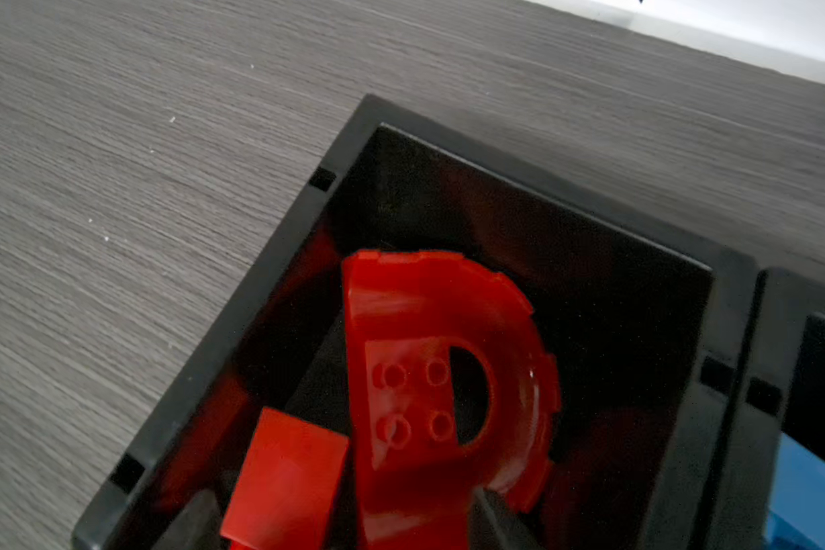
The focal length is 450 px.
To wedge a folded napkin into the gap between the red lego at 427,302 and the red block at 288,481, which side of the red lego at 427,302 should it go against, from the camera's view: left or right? left
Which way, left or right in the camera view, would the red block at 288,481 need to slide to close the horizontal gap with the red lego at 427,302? right
